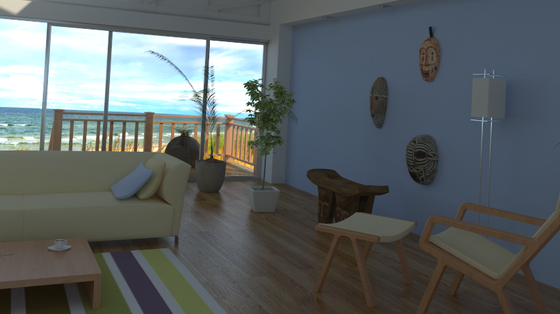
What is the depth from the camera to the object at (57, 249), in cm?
364.2
